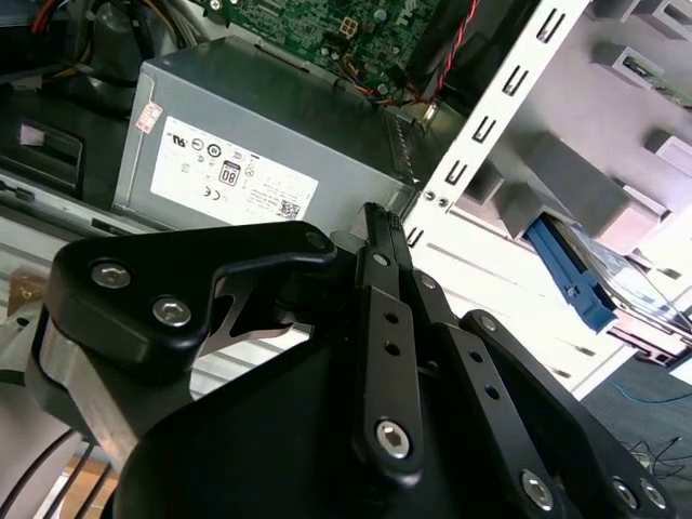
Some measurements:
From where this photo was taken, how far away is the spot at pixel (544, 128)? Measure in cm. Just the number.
34.3
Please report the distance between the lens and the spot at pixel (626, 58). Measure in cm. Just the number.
29.4
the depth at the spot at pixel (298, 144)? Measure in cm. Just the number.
20.3
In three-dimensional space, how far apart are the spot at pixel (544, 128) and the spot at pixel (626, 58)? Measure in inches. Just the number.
2.7
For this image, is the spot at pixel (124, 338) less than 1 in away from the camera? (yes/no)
no
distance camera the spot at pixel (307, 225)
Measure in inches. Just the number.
4.7
